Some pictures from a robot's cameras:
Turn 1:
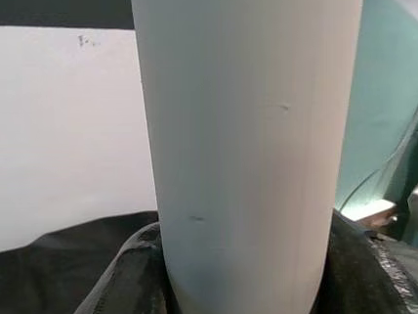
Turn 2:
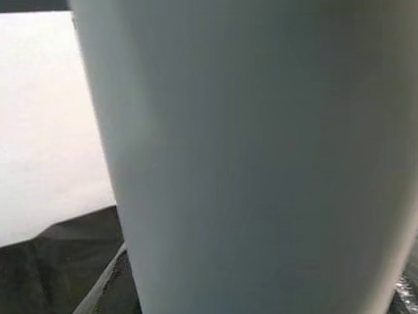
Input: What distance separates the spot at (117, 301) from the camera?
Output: Estimated at 0.065 m.
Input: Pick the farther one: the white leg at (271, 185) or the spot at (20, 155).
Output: The spot at (20, 155).
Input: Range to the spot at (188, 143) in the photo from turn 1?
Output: I'd estimate 0.062 m.
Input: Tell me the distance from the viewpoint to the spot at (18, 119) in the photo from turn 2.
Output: 0.491 m, roughly.
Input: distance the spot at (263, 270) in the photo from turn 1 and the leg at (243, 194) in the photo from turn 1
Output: I get 0.014 m.
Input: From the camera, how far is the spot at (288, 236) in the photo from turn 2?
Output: Close to 0.053 m.
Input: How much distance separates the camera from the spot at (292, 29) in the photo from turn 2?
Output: About 0.041 m.
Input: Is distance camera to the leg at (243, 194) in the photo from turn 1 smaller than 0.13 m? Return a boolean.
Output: true
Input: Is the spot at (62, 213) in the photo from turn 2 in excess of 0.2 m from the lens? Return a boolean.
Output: true
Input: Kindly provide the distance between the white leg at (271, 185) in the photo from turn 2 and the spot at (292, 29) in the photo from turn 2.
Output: Approximately 0.019 m.
